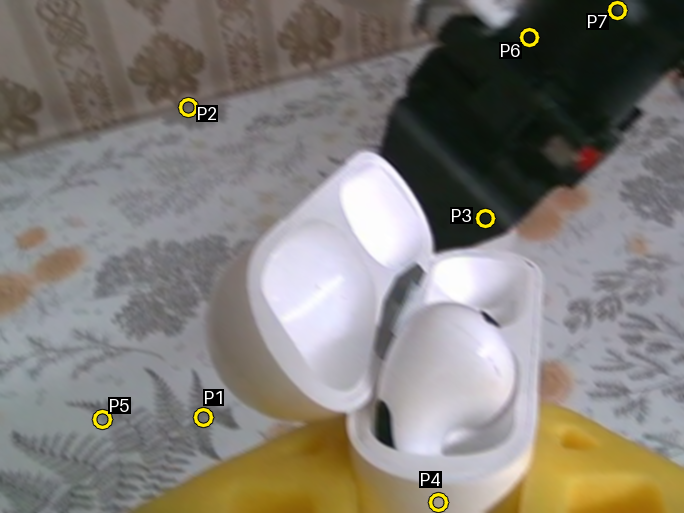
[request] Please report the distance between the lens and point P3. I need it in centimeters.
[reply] around 21.9 cm
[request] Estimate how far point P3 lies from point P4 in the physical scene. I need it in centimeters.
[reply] around 16.2 cm
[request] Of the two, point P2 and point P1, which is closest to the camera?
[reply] point P1
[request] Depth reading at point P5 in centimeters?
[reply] around 38.9 cm
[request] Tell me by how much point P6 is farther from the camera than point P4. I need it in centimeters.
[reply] around 14.4 cm
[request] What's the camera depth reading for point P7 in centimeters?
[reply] around 19.1 cm
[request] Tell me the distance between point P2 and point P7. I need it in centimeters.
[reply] around 50.0 cm
